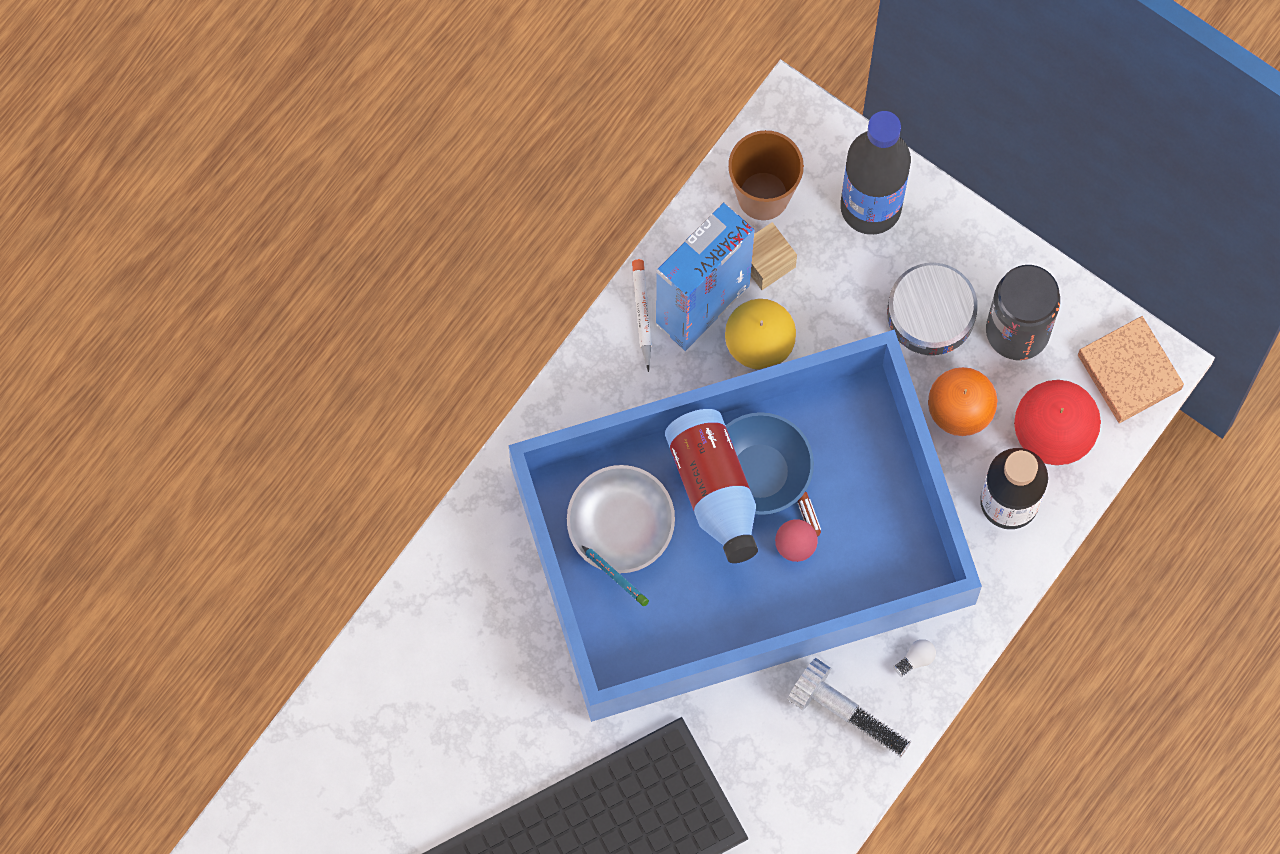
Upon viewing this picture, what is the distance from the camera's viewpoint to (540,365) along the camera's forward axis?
507.4cm

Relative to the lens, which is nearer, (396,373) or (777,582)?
(777,582)

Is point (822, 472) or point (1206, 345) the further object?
point (1206, 345)

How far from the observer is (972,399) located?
4057mm

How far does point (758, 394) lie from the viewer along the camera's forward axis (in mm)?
4087

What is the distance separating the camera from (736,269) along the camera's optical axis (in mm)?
4043

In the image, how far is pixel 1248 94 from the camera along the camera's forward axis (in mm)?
4118

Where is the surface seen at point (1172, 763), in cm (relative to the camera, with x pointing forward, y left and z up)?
(495.0, -61.2, -38.7)

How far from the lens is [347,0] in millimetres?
5194

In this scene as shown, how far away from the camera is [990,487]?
4003 millimetres

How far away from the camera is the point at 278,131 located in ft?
16.898

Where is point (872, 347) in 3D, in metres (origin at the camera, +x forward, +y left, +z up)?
(4.054, -0.219, 0.075)

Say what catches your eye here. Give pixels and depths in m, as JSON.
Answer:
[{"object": "cup", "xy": [765, 173], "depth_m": 4.174}, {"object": "can", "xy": [932, 309], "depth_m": 4.106}]

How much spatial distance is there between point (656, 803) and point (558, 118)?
136.6cm

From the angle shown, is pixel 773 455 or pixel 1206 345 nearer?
pixel 773 455

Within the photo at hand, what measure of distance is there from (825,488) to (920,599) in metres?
0.166

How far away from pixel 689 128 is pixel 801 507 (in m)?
1.162

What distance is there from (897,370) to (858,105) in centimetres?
116.0
